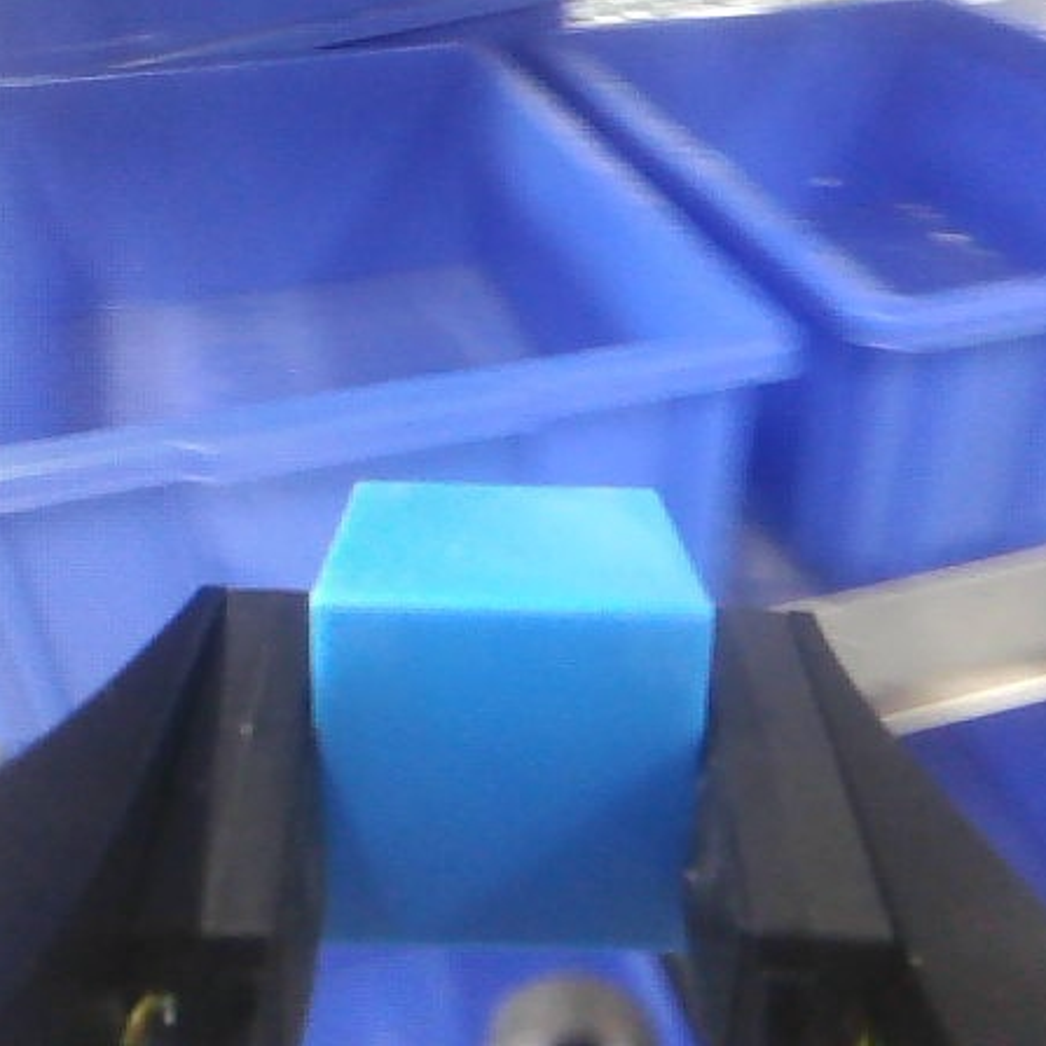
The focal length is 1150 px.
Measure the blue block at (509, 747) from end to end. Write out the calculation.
Actual span: about 4.6 cm
Opposite edges: (505, 941), (515, 487)
Apparent span = sqrt((515 - 505)^2 + (941 - 487)^2) = 454 px
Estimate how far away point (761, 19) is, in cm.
90.5
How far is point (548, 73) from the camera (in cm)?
79.3
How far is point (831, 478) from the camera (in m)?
0.577
